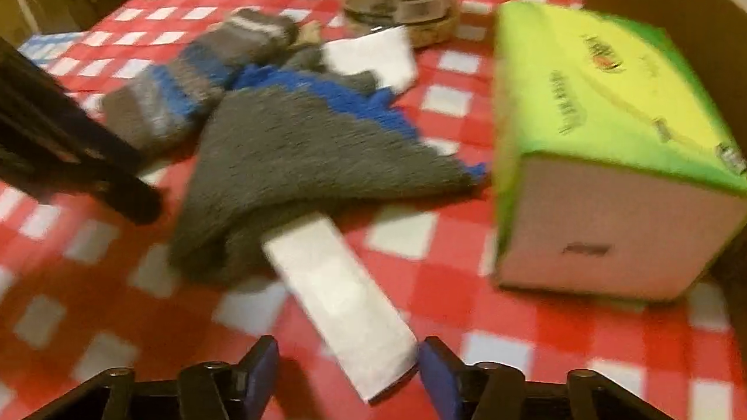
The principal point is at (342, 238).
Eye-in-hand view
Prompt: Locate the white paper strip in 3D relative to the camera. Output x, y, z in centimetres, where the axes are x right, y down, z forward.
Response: (-0.3, 2.5, 16.4)

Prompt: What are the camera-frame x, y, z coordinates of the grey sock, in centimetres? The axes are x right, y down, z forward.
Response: (-2.6, -4.1, 19.8)

